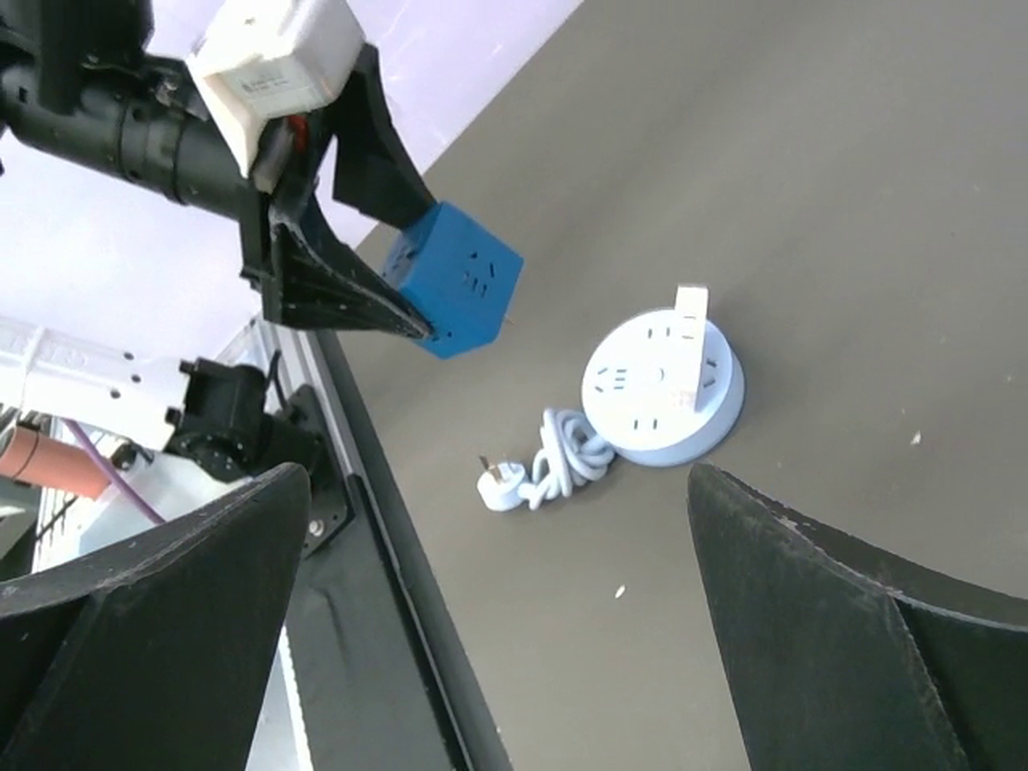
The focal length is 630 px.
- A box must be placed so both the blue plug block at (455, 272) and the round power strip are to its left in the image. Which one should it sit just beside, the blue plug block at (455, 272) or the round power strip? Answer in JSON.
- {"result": "the round power strip"}
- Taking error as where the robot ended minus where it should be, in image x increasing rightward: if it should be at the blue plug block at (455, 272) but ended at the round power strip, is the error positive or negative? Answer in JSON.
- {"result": "positive"}
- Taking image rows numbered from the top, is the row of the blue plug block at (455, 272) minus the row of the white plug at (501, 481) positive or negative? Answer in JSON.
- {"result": "negative"}
